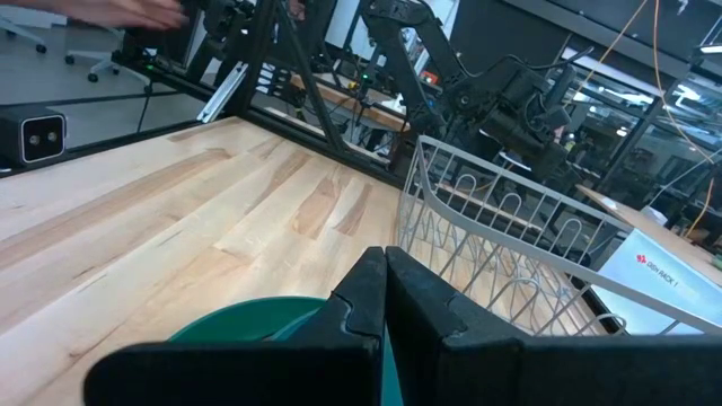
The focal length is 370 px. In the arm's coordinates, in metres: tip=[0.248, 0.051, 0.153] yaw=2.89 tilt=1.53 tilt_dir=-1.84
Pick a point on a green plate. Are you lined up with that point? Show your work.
Green plate: at (254, 321)
Spot straight below the gripper: below the picture
Offset right in the picture ~ -0.030 m
Offset up in the picture ~ 0.109 m
Picture right, in the arm's axes = (cos(yaw), sin(yaw)) = (cos(2.89), sin(2.89)) = (-0.969, 0.249)
Picture up, in the arm's axes = (-sin(yaw), cos(yaw)) = (-0.249, -0.969)
Move = offset right * picture right + offset up * picture up = -0.030 * (-0.969, 0.249) + 0.109 * (-0.249, -0.969) = (0.002, -0.113) m
New position = tip + move = (0.248, 0.051) + (0.002, -0.113) = (0.250, -0.062) m
Length of the move = sqrt(0.002**2 + (-0.113)**2) = 0.113 m
Lined up (within 0.02 m)? 0.113 >= 0.02, so no
